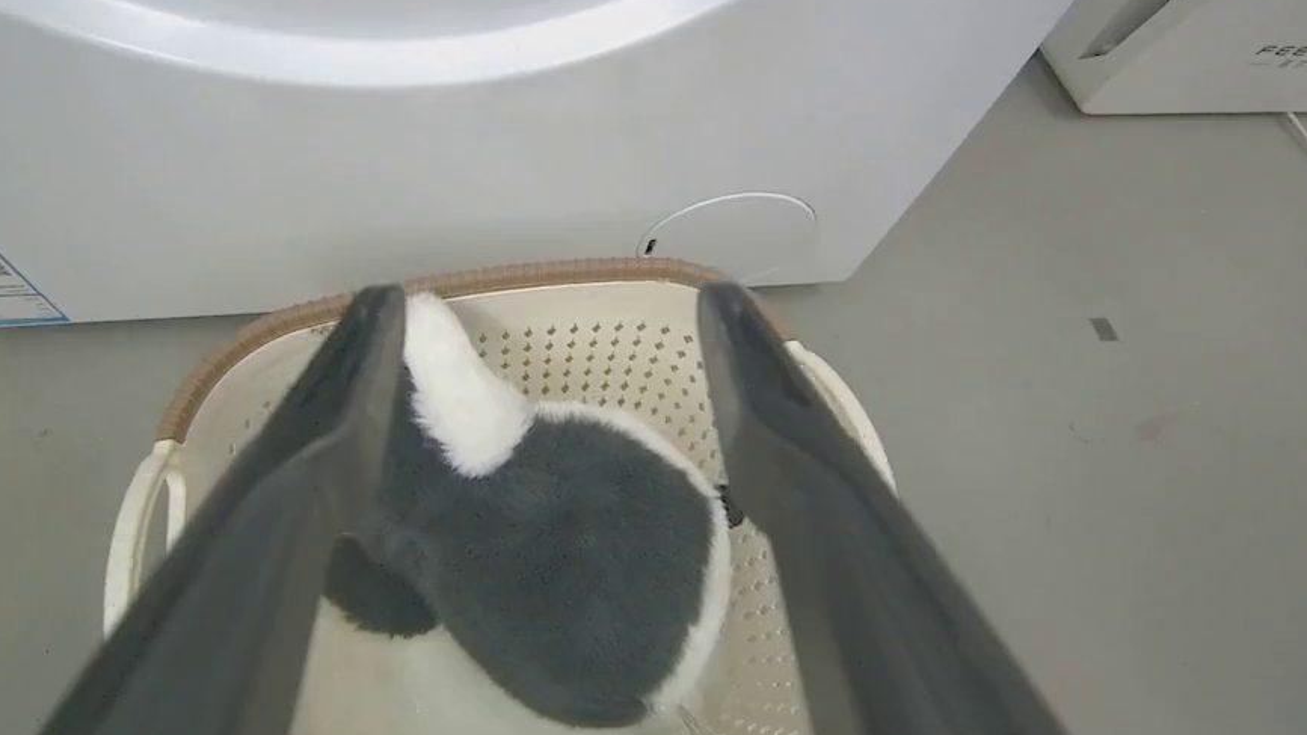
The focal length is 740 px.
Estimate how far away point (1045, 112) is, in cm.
69.9
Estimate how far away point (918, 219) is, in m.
0.611
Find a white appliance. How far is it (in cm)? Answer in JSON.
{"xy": [181, 26], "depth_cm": 30.4}
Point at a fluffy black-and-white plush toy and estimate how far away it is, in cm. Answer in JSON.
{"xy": [544, 535], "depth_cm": 32.9}
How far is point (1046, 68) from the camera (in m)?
0.733
